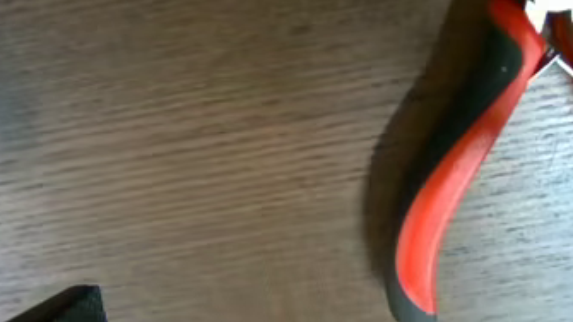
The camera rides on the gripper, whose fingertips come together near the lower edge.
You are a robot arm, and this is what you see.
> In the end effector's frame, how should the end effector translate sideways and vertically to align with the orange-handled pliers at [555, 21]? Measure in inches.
Shift 1.4 inches right and 1.7 inches up.
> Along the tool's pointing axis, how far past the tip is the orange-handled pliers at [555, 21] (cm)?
Roughly 3.4 centimeters ahead of the tips.
